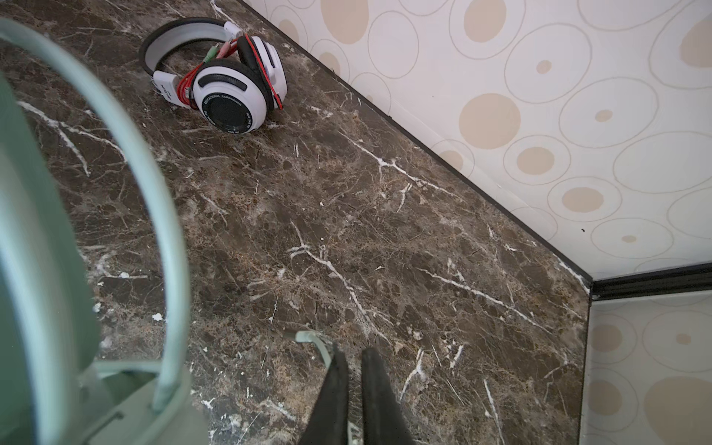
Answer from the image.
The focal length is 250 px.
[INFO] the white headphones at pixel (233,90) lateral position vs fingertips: left: 16.1 cm
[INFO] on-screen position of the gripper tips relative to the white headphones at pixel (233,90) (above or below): below
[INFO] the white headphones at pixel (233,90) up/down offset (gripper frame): up: 8.2 cm
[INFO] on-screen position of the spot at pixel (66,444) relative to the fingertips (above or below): below
